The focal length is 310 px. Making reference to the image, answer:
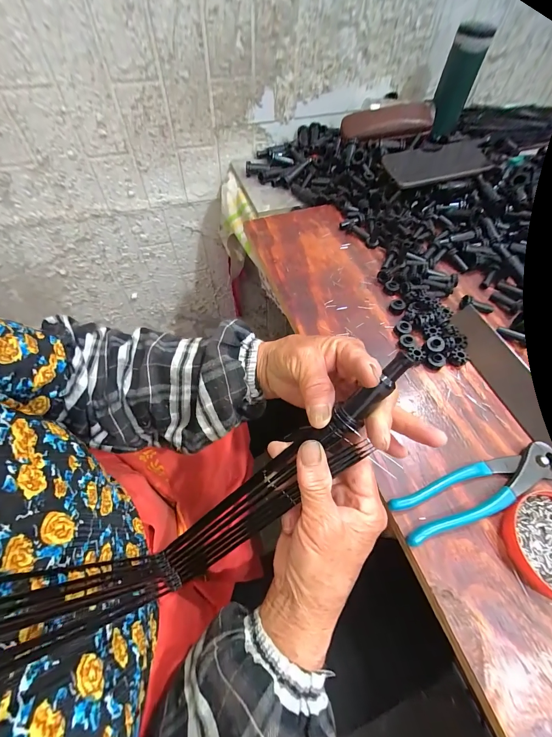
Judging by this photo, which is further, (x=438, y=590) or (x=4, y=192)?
(x=4, y=192)

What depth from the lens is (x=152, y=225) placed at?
0.696 metres

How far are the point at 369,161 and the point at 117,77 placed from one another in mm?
433

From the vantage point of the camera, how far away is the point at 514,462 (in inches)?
11.14

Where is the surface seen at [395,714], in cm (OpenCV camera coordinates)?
(30.0, 86.6, 76.5)

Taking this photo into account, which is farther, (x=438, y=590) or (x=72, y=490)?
(x=438, y=590)

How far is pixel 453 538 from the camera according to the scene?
0.253 m

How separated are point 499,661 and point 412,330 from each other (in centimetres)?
29.3

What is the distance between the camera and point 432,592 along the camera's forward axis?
23.5 cm

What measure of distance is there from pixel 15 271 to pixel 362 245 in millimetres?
735

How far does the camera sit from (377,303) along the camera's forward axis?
1.322 ft

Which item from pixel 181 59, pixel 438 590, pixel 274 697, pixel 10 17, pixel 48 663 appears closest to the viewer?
pixel 48 663

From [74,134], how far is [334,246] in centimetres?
48.6

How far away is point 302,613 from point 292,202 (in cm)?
57.8

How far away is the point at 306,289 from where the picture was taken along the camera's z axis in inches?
16.35

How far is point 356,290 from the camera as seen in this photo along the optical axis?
41.5 cm

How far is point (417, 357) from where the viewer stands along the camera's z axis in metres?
0.343

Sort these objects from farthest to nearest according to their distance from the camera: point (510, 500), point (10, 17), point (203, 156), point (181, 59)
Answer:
point (203, 156) → point (181, 59) → point (10, 17) → point (510, 500)

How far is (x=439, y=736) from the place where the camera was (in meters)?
0.710

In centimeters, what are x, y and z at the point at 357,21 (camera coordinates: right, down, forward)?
(14.0, -59.4, 52.3)

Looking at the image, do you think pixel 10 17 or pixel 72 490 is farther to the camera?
pixel 10 17

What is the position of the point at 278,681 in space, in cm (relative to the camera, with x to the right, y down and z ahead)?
(0.2, 19.3, 18.8)

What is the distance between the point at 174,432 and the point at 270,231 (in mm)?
337
